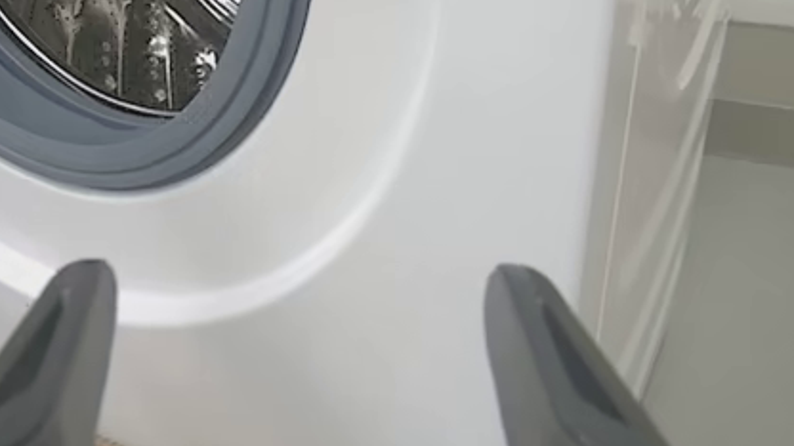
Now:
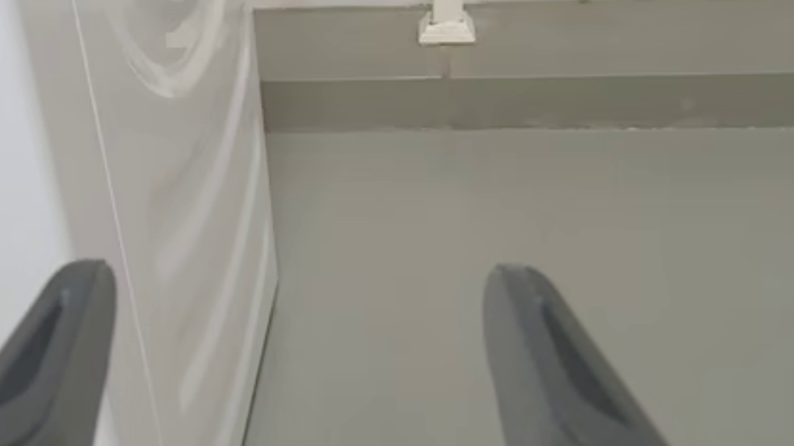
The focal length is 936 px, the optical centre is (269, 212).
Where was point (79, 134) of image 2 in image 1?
[618, 124]
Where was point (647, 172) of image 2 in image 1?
out of view
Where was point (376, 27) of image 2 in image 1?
out of view
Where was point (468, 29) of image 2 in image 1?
out of view
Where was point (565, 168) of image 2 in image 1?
out of view
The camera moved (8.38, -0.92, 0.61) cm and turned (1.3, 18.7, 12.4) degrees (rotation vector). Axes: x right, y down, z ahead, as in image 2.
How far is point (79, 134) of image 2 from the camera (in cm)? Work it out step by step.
Same point in image 1: (618, 124)
Lens distortion: small
Corrected for the turn = (618, 124) rotated by (-1.3, -18.7, -12.4) degrees = (277, 114)
Shift in x = 277 - 79 = 198 px
Pixels from centre = 277 - 269 = 8 px
Depth = (focal length * move right - pixels from centre * move ahead) / shift = (936 * 8.38 - 8 * 0.61) / 198 = (7843.68 - 4.88) / 198 = 7838.8 / 198 = 39.6 cm
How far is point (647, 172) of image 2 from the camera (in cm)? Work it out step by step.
Same point in image 1: out of view, so can't triangulate
Depth by eye ~ 108.0 cm
